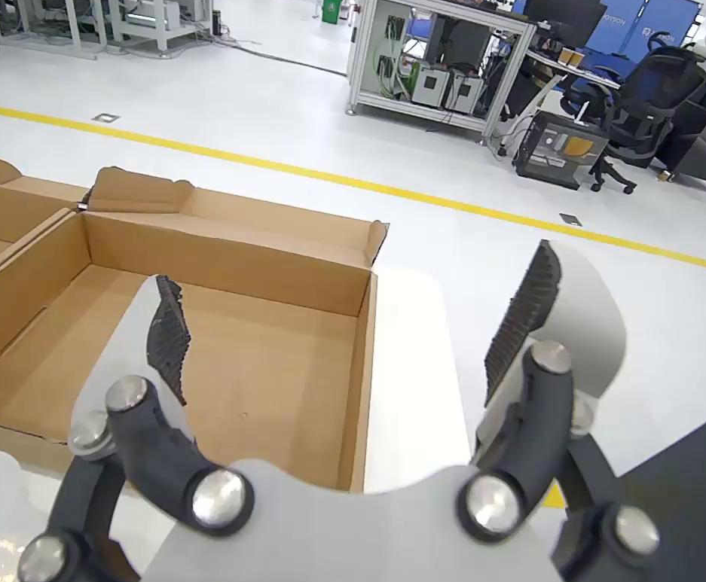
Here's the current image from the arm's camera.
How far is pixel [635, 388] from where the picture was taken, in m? 1.35 meters
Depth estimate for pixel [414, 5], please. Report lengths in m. 2.32 meters
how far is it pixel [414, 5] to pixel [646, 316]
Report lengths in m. 2.43 meters
